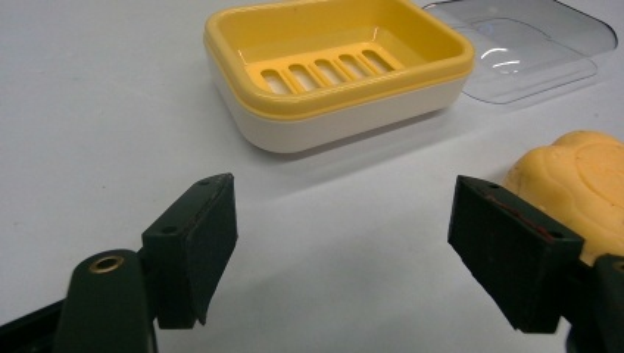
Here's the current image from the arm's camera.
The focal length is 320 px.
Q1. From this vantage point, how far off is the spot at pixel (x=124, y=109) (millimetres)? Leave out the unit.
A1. 171

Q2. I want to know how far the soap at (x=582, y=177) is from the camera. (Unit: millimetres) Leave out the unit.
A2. 115

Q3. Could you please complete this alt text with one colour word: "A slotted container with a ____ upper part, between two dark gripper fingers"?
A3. Yellow

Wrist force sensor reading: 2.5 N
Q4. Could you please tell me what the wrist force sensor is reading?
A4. The wrist force sensor is reading 2.5 N.

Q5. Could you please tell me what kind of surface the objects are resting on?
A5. A plain white surface

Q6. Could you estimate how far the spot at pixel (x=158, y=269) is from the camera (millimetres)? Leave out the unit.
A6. 64

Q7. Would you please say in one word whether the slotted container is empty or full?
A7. Empty

